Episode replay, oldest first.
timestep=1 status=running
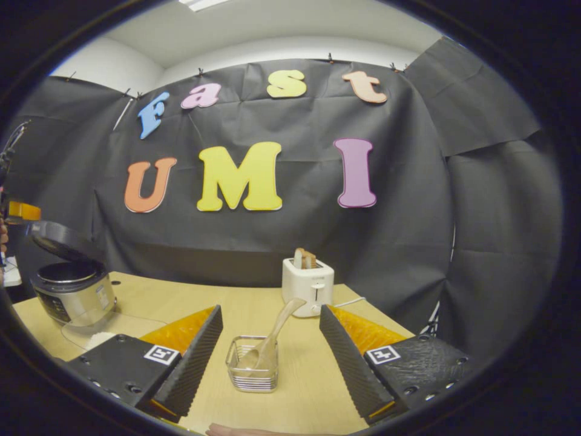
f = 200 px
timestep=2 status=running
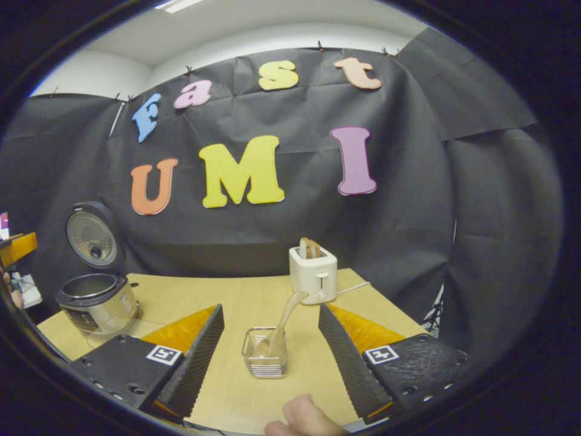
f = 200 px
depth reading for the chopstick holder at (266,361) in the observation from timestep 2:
25 centimetres
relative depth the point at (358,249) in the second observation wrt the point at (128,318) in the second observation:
49 centimetres
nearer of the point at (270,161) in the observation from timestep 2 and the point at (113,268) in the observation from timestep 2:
the point at (113,268) in the observation from timestep 2
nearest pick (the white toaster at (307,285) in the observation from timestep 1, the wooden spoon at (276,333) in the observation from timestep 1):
the wooden spoon
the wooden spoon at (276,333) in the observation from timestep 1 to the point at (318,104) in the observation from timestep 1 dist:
100 centimetres
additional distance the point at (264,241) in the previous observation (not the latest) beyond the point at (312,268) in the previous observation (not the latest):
17 centimetres
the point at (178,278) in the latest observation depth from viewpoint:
79 centimetres
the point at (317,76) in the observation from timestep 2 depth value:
75 centimetres
